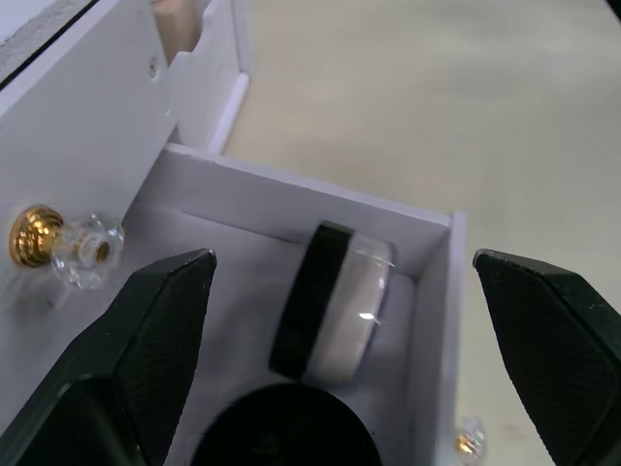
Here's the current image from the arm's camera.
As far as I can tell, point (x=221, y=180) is 0.16 metres from the camera.
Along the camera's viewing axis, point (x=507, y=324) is 0.09 metres out.
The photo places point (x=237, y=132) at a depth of 0.27 metres.
